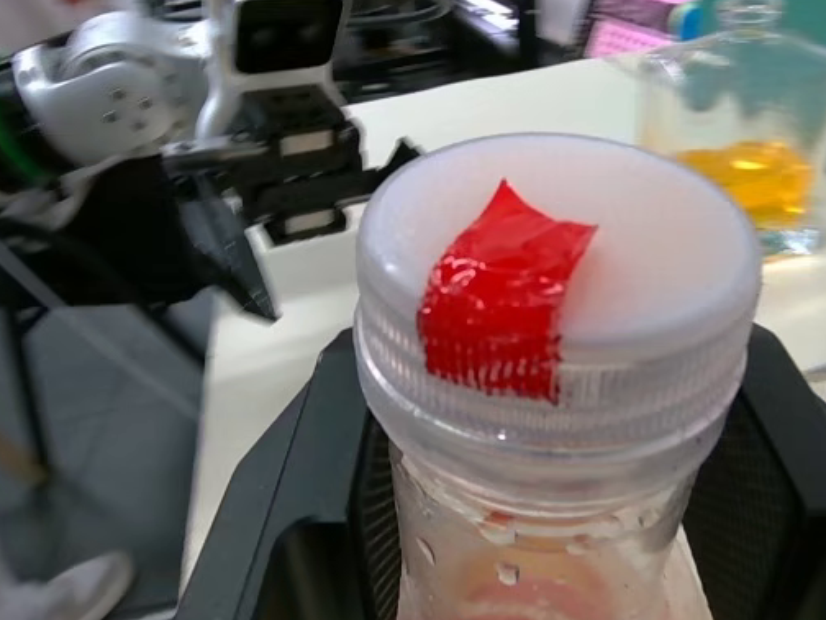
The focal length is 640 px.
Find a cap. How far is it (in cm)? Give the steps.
Location: (558, 281)
Edges: (359, 305), (748, 334)
Apparent span = sqrt((748 - 359)**2 + (334 - 305)**2) = 390 px
Actual span ~ 3.7 cm
Distance from the camera = focal length * actual span / apparent span = 640 * 3.7 / 390 = 6.1 cm
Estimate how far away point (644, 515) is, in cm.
6.5
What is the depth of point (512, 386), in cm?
5.5
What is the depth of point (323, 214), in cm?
29.0
